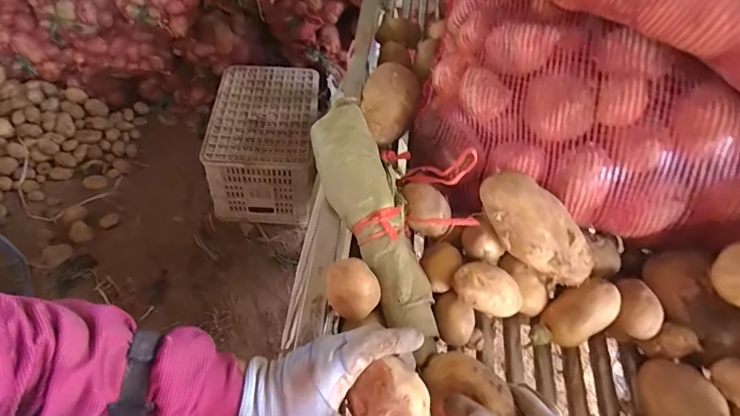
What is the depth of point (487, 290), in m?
0.398
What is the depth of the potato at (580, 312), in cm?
43.6
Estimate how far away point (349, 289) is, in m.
0.397
